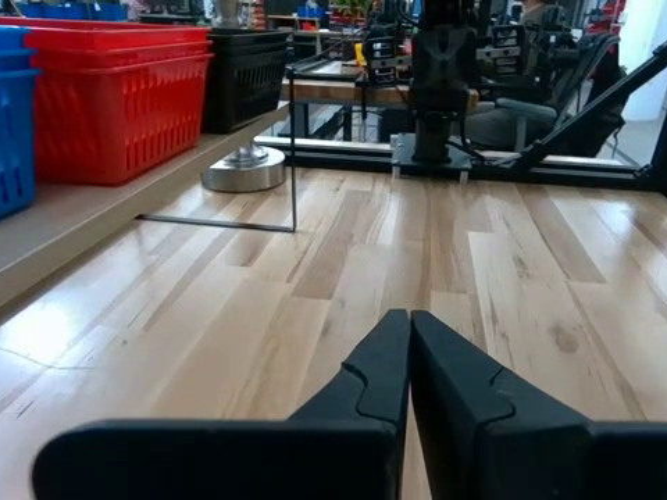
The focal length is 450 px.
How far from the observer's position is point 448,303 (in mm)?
402

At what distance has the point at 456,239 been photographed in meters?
0.52

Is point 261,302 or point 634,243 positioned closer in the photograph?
point 261,302

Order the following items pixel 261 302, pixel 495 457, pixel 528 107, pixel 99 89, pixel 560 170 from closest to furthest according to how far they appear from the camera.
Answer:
pixel 495 457 → pixel 99 89 → pixel 261 302 → pixel 528 107 → pixel 560 170

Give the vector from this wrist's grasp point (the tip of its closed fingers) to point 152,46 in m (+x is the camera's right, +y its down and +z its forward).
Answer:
(-0.110, -0.121, 0.124)

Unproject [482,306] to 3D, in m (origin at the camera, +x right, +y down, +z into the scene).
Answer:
(0.136, 0.051, 0.397)

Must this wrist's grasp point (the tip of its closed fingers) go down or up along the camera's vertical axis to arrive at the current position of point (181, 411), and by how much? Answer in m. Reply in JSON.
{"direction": "down", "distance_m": 0.085}

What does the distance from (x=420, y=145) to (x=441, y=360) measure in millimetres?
683

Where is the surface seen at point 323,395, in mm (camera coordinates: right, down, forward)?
(-1, 21, 65)

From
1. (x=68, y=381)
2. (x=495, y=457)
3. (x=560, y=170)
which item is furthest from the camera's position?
(x=560, y=170)

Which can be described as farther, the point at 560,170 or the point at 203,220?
the point at 560,170

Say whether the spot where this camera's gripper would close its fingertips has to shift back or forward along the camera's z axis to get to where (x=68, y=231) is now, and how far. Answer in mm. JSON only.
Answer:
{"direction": "forward", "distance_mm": 86}

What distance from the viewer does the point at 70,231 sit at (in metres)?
0.19

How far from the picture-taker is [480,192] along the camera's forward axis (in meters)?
0.66

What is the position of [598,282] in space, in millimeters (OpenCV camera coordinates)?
(268, 33, 430)

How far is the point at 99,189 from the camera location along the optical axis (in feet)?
0.77

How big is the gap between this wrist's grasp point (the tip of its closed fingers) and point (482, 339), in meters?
0.27

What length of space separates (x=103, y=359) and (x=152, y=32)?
0.771 feet

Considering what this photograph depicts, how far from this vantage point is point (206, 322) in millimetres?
384

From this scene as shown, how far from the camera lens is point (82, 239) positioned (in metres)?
0.20

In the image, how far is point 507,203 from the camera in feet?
2.04

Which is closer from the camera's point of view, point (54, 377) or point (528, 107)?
point (54, 377)

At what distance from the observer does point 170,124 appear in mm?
271

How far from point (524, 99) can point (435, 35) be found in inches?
6.66

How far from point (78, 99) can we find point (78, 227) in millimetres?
61

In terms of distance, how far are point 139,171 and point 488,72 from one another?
421 millimetres

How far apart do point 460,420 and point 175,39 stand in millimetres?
257
